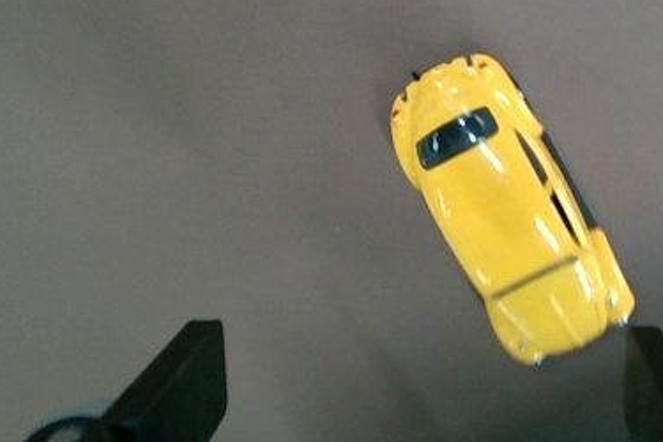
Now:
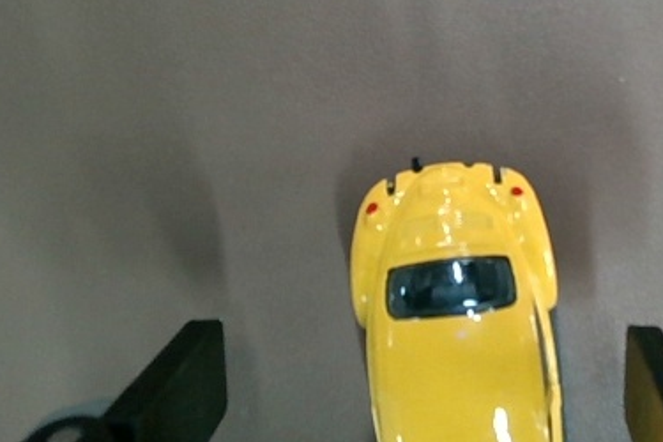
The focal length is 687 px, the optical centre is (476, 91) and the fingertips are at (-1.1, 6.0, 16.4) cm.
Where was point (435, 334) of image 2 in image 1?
[458, 168]
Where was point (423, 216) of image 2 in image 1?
[427, 103]
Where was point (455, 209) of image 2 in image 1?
[445, 90]
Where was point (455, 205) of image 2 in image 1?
[445, 88]
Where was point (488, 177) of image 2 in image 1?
[463, 64]
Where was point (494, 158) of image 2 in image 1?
[465, 50]
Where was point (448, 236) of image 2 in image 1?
[445, 107]
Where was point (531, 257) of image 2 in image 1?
[504, 101]
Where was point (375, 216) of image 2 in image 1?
[399, 117]
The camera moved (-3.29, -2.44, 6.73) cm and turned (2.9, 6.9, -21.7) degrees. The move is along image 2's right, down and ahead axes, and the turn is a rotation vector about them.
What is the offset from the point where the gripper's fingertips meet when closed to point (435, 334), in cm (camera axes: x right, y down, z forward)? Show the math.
Match in image 1: (458, 168)
Lens distortion: small
With the camera's turn undone = (458, 168) rotated by (-2.9, -6.9, 21.7) degrees = (342, 176)
Disparity in y = 176 − 334 = -158 px
Pixels from centre = 176 − 91 = 85 px
Depth = (focal length × move down − pixels from centre × move ahead) ÷ disparity = (687 × (-2.44) − 85 × 6.73) ÷ (-158) = (-1676.28 − 572.05) ÷ (-158) = -2248.33 ÷ (-158) = 14.2 cm
Right of the camera = (x − centre x) × depth ÷ focal length = (435 − 476) × 14.2 ÷ 687 = -0.8 cm
Down from the camera = (y − centre y) × depth ÷ focal length = (334 − 91) × 14.2 ÷ 687 = 5.0 cm
Offset = (right, down, depth) − fingertips = (-0.8, 5.0, 14.2) − (-1.1, 6.0, 16.4) = (0.3, -1.0, -2.2) cm
Would closing now pinch that exact spot? maybe
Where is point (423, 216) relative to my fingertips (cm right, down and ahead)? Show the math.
Match in image 1: (427, 103)
Lens distortion: small
With the camera's turn undone = (427, 103) rotated by (-2.9, -6.9, 21.7) degrees = (337, 103)
Disparity in y = 103 − 216 = -113 px
Pixels from centre = 103 − 91 = 12 px
Depth = (focal length × move down − pixels from centre × move ahead) ÷ disparity = (687 × (-2.44) − 12 × 6.73) ÷ (-113) = (-1676.28 − 80.76) ÷ (-113) = -1757.04 ÷ (-113) = 15.5 cm
Right of the camera = (x − centre x) × depth ÷ focal length = (423 − 476) × 15.5 ÷ 687 = -1.2 cm
Down from the camera = (y − centre y) × depth ÷ focal length = (216 − 91) × 15.5 ÷ 687 = 2.8 cm
Offset = (right, down, depth) − fingertips = (-1.2, 2.8, 15.5) − (-1.1, 6.0, 16.4) = (-0.1, -3.2, -0.9) cm
Would closing now pinch that exact spot? no
